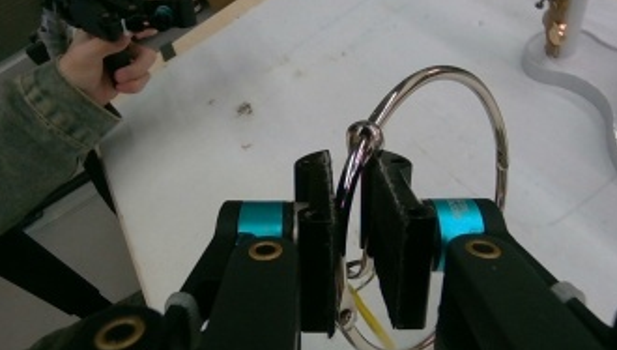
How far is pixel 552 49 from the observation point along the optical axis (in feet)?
1.097

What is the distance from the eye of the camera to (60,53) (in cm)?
37.7

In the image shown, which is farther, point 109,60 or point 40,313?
point 40,313

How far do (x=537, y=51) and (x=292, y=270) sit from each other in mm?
371

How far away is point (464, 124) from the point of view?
0.348 m

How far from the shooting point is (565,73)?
0.330 m

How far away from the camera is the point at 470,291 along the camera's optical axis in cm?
6.2

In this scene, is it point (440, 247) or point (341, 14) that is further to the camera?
point (341, 14)

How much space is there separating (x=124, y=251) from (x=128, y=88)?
0.996 metres

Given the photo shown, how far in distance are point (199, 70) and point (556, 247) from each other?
438 mm

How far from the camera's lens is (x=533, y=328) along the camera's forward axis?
0.171ft

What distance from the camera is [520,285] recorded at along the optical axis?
0.199 ft

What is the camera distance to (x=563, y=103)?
330 millimetres

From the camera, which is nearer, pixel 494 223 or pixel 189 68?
pixel 494 223

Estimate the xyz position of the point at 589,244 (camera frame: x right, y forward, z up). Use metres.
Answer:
(0.184, 0.265, -0.045)

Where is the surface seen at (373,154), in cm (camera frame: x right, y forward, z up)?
(1.7, 10.8, 0.6)

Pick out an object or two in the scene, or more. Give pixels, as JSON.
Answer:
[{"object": "metal ring", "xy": [432, 133]}]

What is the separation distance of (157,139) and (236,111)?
100 mm
